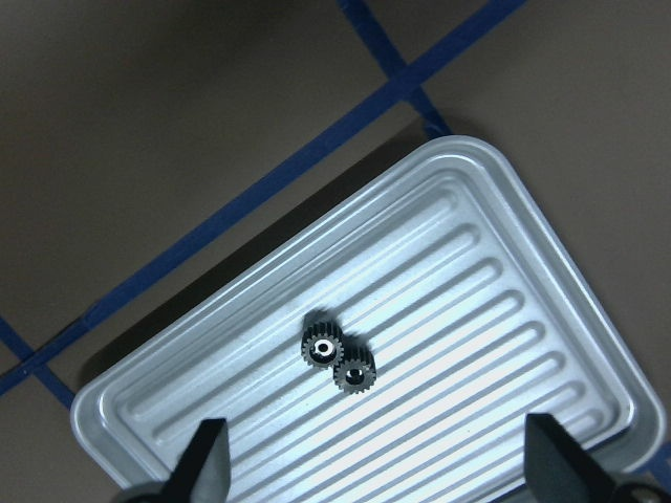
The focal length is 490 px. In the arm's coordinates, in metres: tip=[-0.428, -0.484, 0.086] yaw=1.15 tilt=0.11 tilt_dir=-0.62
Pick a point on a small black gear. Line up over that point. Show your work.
Small black gear: at (322, 350)
Spot straight below the gripper: (364, 327)
Error right in the image ~ -0.021 m
Error up in the image ~ -0.008 m
Image right, in the arm's axes = (cos(yaw), sin(yaw)) = (cos(1.15), sin(1.15)) = (0.408, 0.913)
Image up, in the arm's axes = (-sin(yaw), cos(yaw)) = (-0.913, 0.408)
Move = error right * image right + error up * image up = -0.021 * (0.408, 0.913) + (-0.008) * (-0.913, 0.408) = (-0.001, -0.022) m
Target = tip + move = (-0.428, -0.484) + (-0.001, -0.022) = (-0.429, -0.506) m
Length of the move = sqrt((-0.001)**2 + (-0.022)**2) = 0.022 m
Lined up before the move (within 0.02 m)? 0.022 >= 0.02, so no
